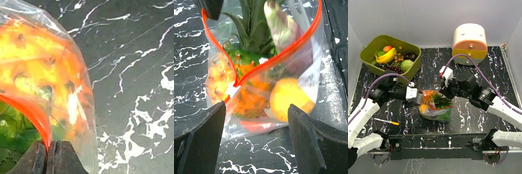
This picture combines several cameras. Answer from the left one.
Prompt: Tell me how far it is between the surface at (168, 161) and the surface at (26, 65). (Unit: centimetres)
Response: Estimated: 23.4 centimetres.

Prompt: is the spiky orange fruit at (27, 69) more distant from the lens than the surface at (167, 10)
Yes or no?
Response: no

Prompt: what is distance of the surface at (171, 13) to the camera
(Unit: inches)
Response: Around 16.8 inches.

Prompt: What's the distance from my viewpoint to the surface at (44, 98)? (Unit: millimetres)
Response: Roughly 194 millimetres from the viewpoint.

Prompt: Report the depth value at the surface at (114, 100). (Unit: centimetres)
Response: Looks like 39.4 centimetres.

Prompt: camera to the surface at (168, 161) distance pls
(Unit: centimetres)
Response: 38.1 centimetres from the camera.

